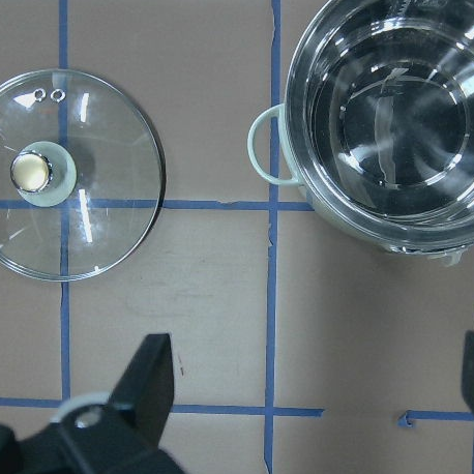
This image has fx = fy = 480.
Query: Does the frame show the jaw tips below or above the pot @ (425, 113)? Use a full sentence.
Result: The jaw tips appear below the pot @ (425, 113) in the frame.
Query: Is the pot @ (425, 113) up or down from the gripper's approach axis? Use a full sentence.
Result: In gripper coordinates, pointing straight at the pot @ (425, 113) requires the gripper to move up.
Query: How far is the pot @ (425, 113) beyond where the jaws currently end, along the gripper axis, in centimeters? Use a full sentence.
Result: The pot @ (425, 113) lies ahead of the gripper tips, along the gripper axis, by 35.8 centimeters.
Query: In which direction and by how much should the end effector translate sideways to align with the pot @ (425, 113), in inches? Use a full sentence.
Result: The TCP must translate sideways to align with the pot @ (425, 113), by 5.0 inches to the right.
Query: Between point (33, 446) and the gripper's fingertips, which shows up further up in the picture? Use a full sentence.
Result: In the picture, the gripper's fingertips appear further up.
